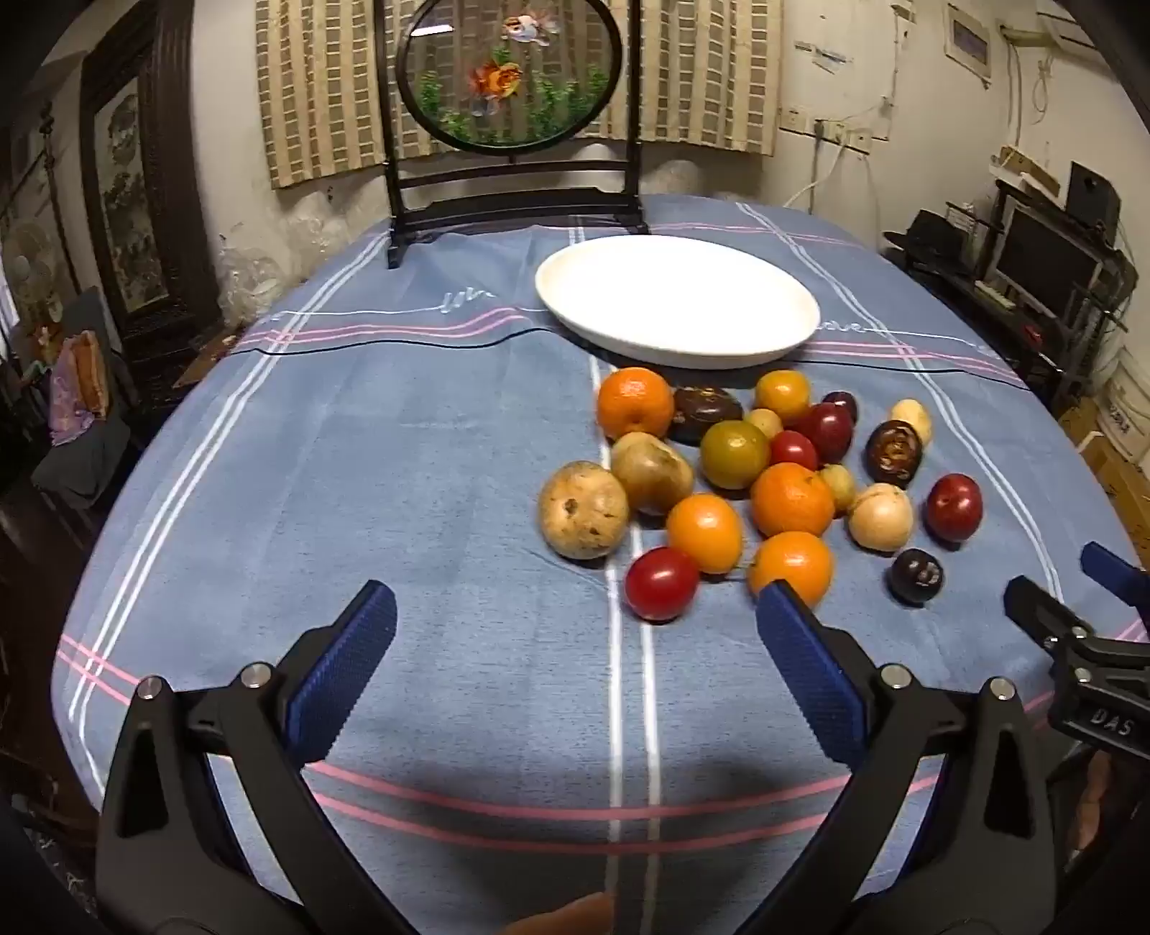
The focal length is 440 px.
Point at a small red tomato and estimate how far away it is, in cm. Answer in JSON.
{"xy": [660, 582], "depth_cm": 17.1}
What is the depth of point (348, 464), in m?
0.251
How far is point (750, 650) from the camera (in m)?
0.166
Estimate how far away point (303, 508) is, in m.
0.226
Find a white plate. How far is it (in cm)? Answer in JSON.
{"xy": [656, 300], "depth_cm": 39.2}
